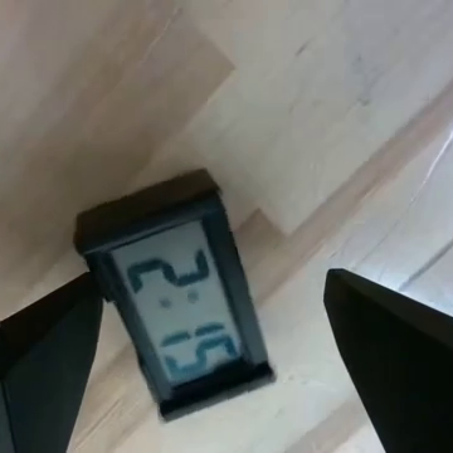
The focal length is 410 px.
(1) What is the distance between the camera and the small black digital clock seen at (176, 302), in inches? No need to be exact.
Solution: 4 in
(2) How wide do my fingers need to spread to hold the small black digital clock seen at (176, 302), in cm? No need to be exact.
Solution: 3 cm
